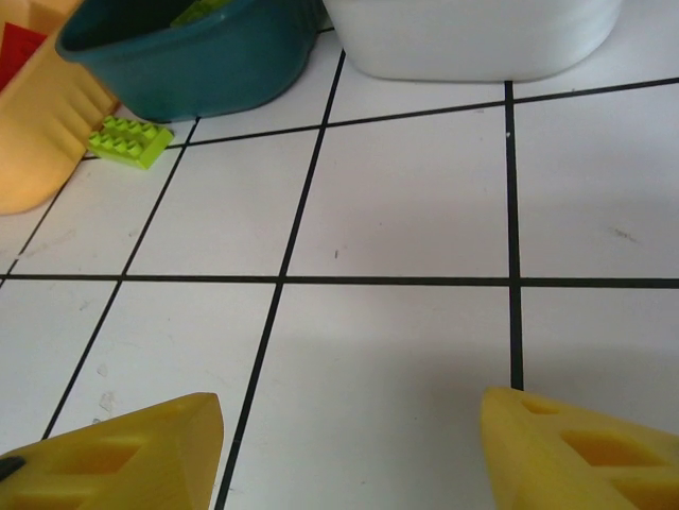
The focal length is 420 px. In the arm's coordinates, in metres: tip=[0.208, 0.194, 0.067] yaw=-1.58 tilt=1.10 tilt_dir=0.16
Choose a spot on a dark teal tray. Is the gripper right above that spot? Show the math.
Dark teal tray: pixel (227, 63)
Where the gripper would land: (405, 458)
Gap right in the image ≈ -0.071 m
Gap up in the image ≈ 0.199 m
Image right, in the arm's axes = (cos(yaw), sin(yaw)) = (cos(-1.58), sin(-1.58)) = (-0.009, -1.000)
Image up, in the arm's axes = (-sin(yaw), cos(yaw)) = (1.000, -0.009)
Move = gap right × image right + gap up × image up = -0.071 × (-0.009, -1.000) + 0.199 × (1.000, -0.009) = (0.200, 0.069) m
New position = tip + move = (0.208, 0.194) + (0.200, 0.069) = (0.408, 0.263) m
Distance to move = √(0.200² + 0.069²) = 0.212 m
Lined up (within 0.02 m)? 0.212 ≥ 0.02, so no
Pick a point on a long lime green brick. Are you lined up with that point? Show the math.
Long lime green brick: pixel (131, 142)
Where the gripper would land: (405, 458)
Gap right in the image ≈ -0.159 m
Gap up in the image ≈ 0.196 m
Image right, in the arm's axes = (cos(yaw), sin(yaw)) = (cos(-1.58), sin(-1.58)) = (-0.009, -1.000)
Image up, in the arm's axes = (-sin(yaw), cos(yaw)) = (1.000, -0.009)
Move = gap right × image right + gap up × image up = -0.159 × (-0.009, -1.000) + 0.196 × (1.000, -0.009) = (0.197, 0.157) m
New position = tip + move = (0.208, 0.194) + (0.197, 0.157) = (0.405, 0.351) m
Distance to move = √(0.197² + 0.157²) = 0.252 m
Lined up (within 0.02 m)? 0.252 ≥ 0.02, so no
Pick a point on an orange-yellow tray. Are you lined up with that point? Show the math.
Orange-yellow tray: pixel (53, 103)
Where the gripper would land: (405, 458)
Gap right in the image ≈ -0.203 m
Gap up in the image ≈ 0.219 m
Image right, in the arm's axes = (cos(yaw), sin(yaw)) = (cos(-1.58), sin(-1.58)) = (-0.009, -1.000)
Image up, in the arm's axes = (-sin(yaw), cos(yaw)) = (1.000, -0.009)
Move = gap right × image right + gap up × image up = -0.203 × (-0.009, -1.000) + 0.219 × (1.000, -0.009) = (0.221, 0.201) m
New position = tip + move = (0.208, 0.194) + (0.221, 0.201) = (0.429, 0.395) m
Distance to move = √(0.221² + 0.201²) = 0.299 m
Lined up (within 0.02 m)? 0.299 ≥ 0.02, so no
